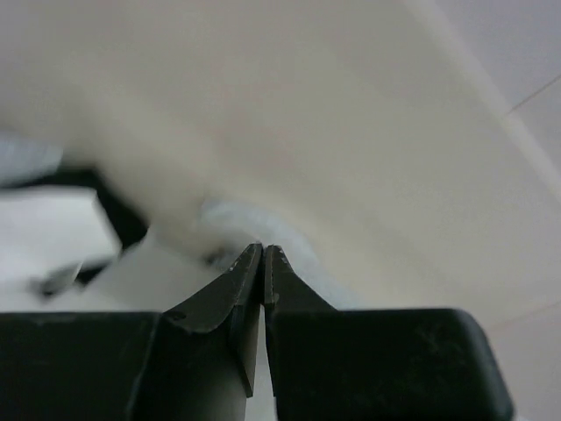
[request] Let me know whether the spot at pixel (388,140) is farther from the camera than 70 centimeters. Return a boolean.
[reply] false
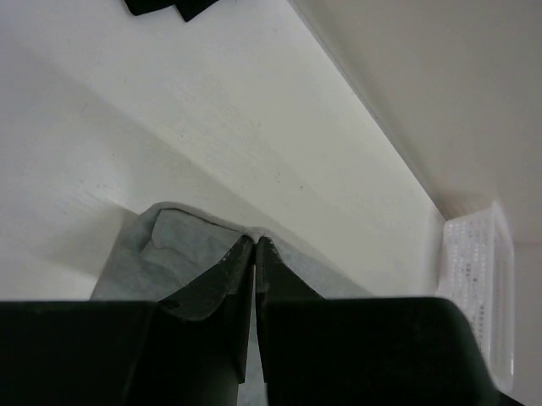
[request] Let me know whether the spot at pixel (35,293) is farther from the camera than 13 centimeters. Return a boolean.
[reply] true
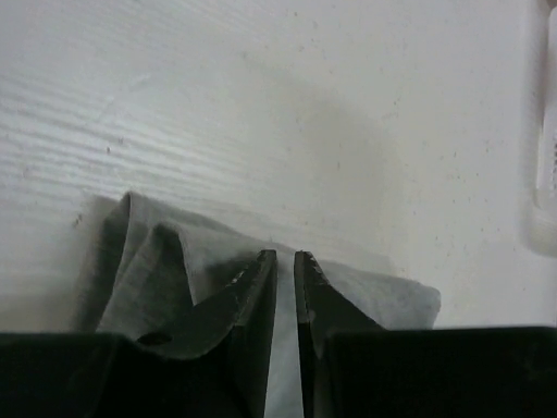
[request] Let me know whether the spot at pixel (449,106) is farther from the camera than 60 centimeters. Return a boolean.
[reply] false
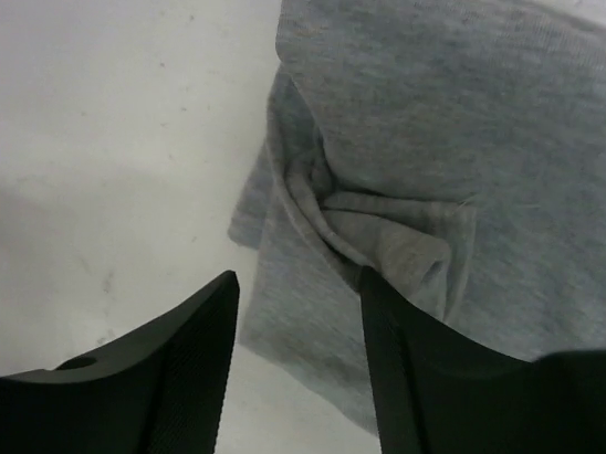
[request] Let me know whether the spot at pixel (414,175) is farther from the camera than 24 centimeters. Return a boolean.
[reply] false
